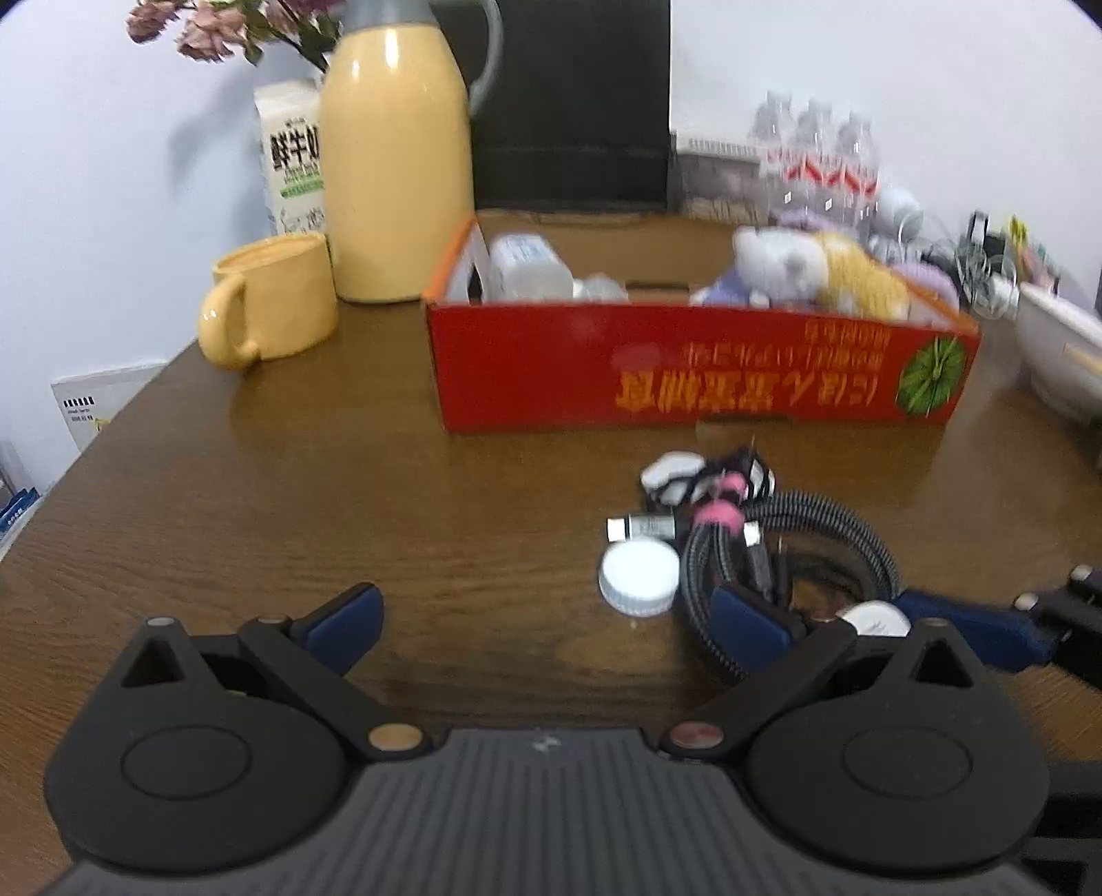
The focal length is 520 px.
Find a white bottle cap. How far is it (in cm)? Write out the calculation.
Position in the image: (640, 571)
Edges: (598, 577), (678, 577)
Apparent span = 678 - 598 = 80 px
Physical span ≈ 2.8 cm
Depth = focal length * physical span / apparent span = 520 * 2.8 / 80 = 18.2 cm
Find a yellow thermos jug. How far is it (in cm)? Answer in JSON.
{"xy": [396, 110], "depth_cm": 33.0}
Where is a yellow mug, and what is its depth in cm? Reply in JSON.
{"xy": [269, 303], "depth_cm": 32.2}
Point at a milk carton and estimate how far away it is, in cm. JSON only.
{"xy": [288, 104], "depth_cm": 38.6}
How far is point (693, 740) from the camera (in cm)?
5.9
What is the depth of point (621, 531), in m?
0.195
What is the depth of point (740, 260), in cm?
31.7
